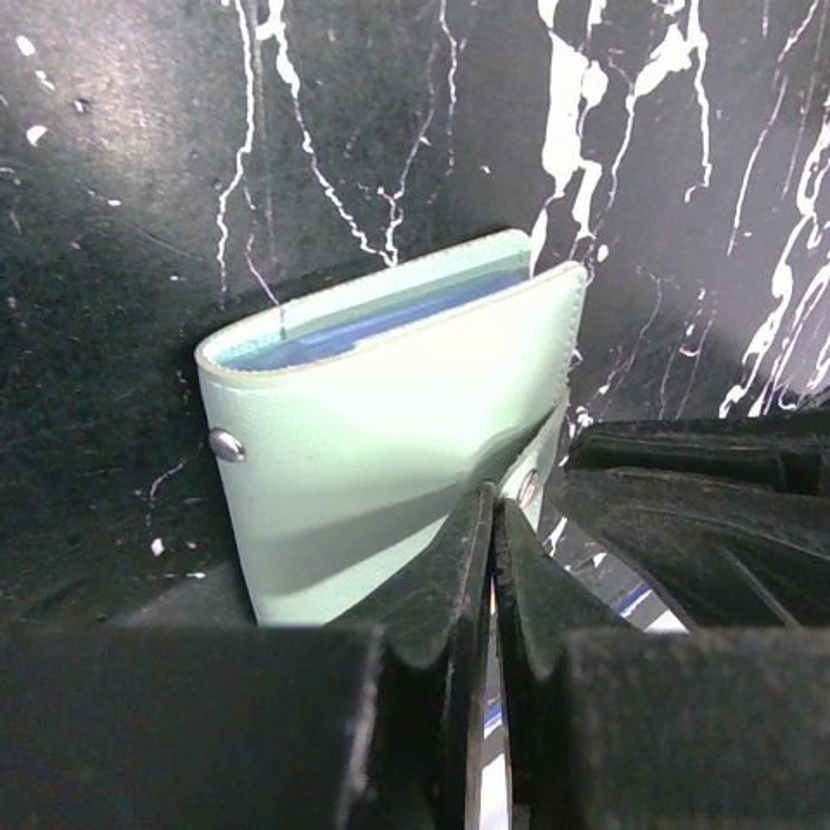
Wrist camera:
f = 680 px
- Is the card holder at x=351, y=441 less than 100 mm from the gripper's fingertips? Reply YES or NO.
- YES
